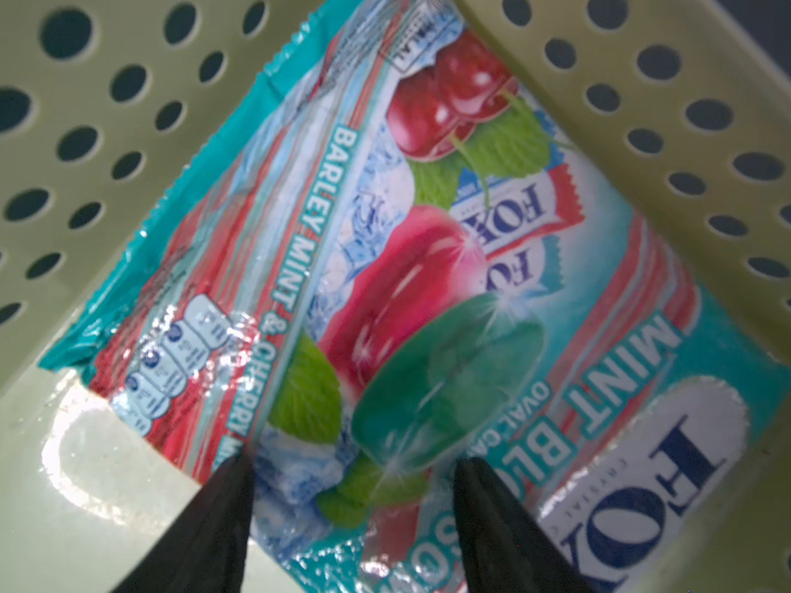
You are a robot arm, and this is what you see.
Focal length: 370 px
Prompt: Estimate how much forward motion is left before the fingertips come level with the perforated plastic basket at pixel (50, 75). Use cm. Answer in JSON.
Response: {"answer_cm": 0.5}

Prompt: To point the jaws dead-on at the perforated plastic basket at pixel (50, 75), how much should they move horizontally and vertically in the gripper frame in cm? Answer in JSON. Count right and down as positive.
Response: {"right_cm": -5.0, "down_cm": -8.8}

